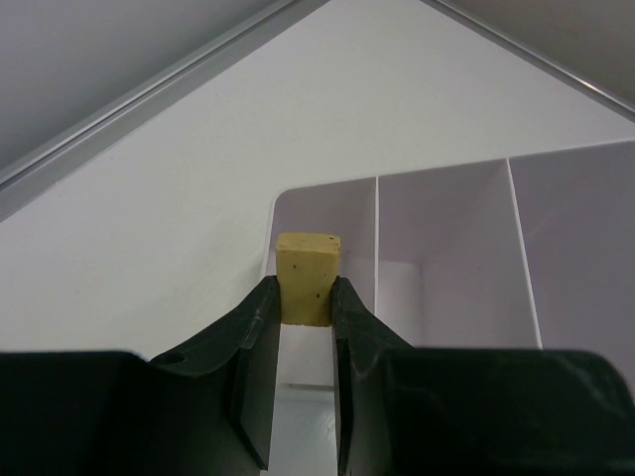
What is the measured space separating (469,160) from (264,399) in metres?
0.260

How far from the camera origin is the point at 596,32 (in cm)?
39.1

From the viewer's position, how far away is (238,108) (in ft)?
0.988

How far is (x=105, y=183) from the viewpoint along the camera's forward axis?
261 millimetres

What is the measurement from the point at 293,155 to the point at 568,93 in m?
0.260

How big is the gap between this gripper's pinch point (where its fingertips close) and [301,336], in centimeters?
8.7

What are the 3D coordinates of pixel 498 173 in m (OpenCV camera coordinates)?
(0.073, -0.029, 0.157)

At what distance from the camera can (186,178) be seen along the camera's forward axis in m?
0.269

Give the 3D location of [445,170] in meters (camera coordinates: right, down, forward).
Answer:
(0.054, -0.031, 0.165)

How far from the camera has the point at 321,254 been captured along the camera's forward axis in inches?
5.03

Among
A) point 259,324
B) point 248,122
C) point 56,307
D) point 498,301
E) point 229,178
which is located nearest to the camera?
point 259,324

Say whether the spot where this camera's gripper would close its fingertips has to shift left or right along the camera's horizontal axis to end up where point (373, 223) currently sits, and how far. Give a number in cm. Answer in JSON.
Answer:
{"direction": "right", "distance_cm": 2.8}

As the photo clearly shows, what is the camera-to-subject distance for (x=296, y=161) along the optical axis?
28.4 centimetres

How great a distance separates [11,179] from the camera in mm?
269

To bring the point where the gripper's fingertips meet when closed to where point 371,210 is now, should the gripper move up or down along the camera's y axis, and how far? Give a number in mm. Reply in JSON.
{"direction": "up", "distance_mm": 30}

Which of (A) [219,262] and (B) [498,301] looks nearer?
(B) [498,301]

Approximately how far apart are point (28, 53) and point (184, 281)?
0.196 metres

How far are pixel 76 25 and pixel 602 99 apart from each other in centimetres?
44.4

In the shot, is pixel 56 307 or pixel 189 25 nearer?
pixel 56 307

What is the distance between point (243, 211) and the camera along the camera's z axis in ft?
0.859

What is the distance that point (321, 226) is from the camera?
0.195 m

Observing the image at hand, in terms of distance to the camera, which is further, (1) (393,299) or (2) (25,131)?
(2) (25,131)

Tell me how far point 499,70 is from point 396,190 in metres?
0.251

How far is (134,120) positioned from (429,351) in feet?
1.040

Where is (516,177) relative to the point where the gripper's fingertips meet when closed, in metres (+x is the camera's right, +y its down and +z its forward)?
(0.087, -0.044, 0.010)

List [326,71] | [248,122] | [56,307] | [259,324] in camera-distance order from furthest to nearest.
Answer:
[326,71]
[248,122]
[56,307]
[259,324]

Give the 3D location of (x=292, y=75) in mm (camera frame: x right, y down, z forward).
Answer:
(-23, -140, 323)
